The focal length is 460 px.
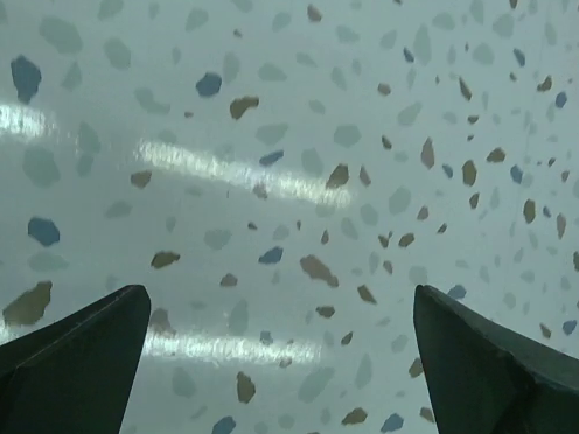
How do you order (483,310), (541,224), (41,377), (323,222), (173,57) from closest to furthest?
(41,377)
(173,57)
(323,222)
(483,310)
(541,224)

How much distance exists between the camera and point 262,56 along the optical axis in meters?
0.266

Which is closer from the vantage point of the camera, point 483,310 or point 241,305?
point 241,305

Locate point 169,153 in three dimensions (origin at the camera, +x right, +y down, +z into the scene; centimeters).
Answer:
(-6.4, -3.4, 24.7)

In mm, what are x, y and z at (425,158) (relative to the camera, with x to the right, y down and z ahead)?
(95, -41, 314)

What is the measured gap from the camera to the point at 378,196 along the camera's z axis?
0.984 ft

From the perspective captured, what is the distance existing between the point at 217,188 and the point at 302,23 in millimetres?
113

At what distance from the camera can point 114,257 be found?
23.8cm

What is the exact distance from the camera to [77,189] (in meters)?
0.230

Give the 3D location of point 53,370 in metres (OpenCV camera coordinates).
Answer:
(-0.047, 0.031, 0.092)

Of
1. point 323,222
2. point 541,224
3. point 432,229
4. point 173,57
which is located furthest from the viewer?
point 541,224

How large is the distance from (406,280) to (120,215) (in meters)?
0.188

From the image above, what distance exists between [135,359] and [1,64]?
16.5 centimetres

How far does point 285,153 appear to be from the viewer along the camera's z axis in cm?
27.3

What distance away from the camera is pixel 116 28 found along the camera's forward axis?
235 millimetres

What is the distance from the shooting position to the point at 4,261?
21.9 centimetres

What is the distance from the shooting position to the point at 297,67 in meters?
0.275

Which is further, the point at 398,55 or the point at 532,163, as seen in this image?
the point at 532,163

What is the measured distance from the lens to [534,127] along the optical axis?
1.169 ft

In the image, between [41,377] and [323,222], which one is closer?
[41,377]

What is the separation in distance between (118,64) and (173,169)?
2.35 inches

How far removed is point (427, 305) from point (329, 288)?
15.9cm

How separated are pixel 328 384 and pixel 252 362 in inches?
2.17
